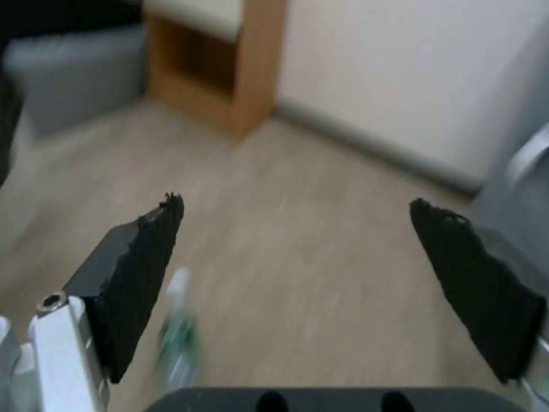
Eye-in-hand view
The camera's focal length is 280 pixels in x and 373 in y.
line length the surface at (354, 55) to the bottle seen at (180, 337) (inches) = 37.4
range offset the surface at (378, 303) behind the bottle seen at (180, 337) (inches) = 7.6
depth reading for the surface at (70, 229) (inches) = 22.7
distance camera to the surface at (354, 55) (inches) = 40.7
